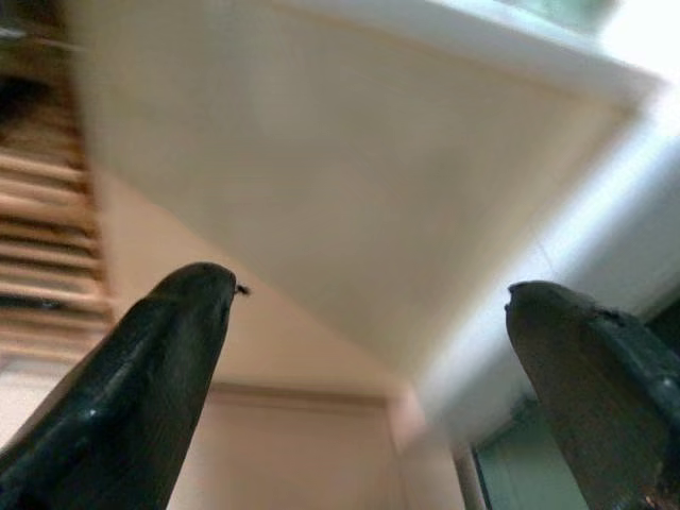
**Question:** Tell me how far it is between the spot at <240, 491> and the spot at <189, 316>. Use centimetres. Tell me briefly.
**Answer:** Somewhere around 82.3 cm.

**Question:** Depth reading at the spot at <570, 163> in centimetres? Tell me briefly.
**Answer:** Roughly 48.0 cm.

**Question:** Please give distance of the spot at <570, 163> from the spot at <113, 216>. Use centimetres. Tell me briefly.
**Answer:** My estimate is 53.6 cm.

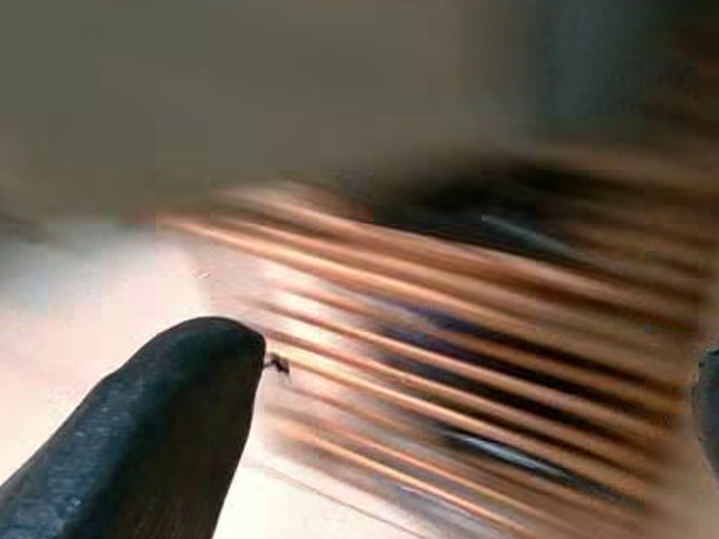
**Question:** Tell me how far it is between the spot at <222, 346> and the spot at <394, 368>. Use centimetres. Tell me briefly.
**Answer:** Somewhere around 73.9 cm.

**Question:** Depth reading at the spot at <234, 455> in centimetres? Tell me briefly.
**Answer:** Roughly 9.6 cm.

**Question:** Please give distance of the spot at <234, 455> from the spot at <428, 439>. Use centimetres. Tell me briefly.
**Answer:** My estimate is 79.5 cm.

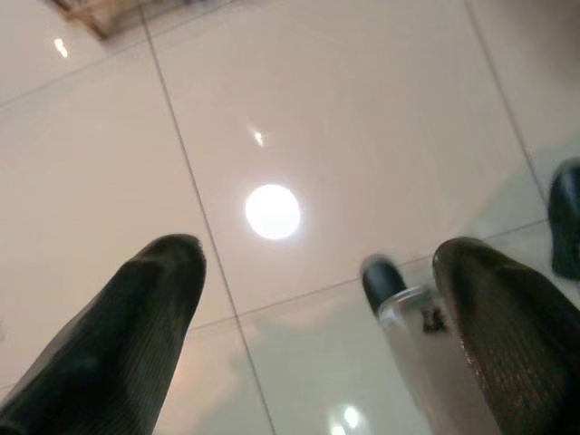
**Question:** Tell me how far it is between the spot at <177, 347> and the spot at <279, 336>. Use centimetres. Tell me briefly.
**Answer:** Somewhere around 61.8 cm.

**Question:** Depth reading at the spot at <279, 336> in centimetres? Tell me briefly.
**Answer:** Roughly 67.3 cm.

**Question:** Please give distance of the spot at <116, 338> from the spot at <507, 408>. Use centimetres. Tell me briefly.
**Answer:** My estimate is 7.3 cm.

